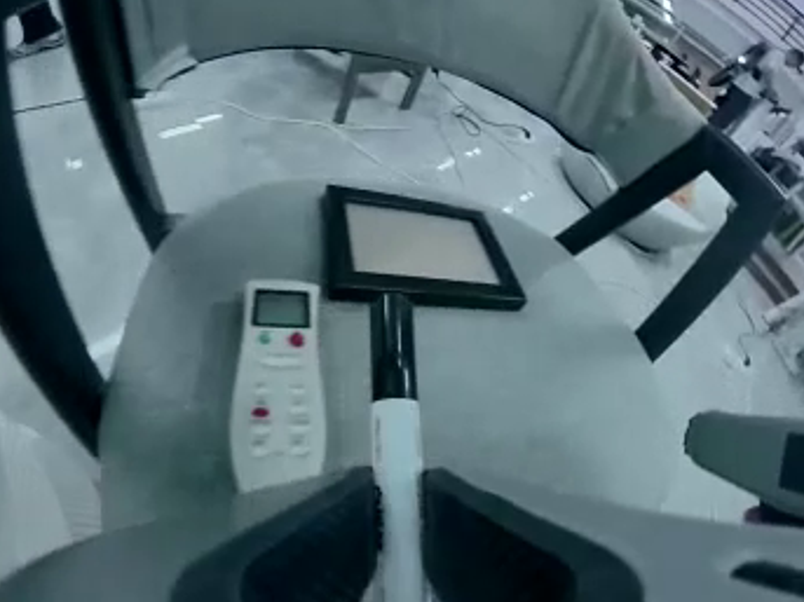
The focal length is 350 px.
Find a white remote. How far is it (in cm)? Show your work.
Location: (277, 420)
Opposite edges: (235, 386), (322, 386)
Size in the image = 322 - 235 = 87 px
True size ≈ 4.0 cm
Depth = focal length · true size / size in the image = 350 · 4.0 / 87 = 16.1 cm
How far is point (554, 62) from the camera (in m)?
0.32
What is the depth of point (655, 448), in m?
0.24
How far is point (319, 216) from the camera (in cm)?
27.5
